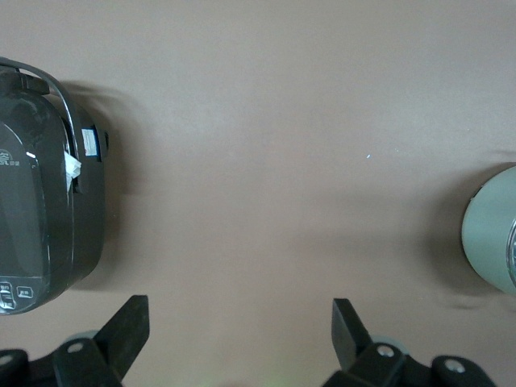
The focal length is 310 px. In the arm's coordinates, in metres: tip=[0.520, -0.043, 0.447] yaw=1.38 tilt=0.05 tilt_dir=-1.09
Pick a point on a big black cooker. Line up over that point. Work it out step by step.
Big black cooker: pixel (40, 186)
Where the gripper would land: (264, 201)
Offset right in the image ≈ -0.305 m
Offset up in the image ≈ 0.050 m
Image right, in the arm's axes = (cos(yaw), sin(yaw)) = (cos(1.38), sin(1.38)) = (0.190, 0.982)
Image up, in the arm's axes = (-sin(yaw), cos(yaw)) = (-0.982, 0.190)
Move = offset right * image right + offset up * image up = -0.305 * (0.190, 0.982) + 0.050 * (-0.982, 0.190) = (-0.107, -0.290) m
Goal = tip + move = (0.520, -0.043) + (-0.107, -0.290) = (0.413, -0.333) m
Length of the move = sqrt((-0.107)^2 + (-0.290)^2) = 0.309 m
Lined up before moving (within 0.02 m)? 0.309 >= 0.02, so no
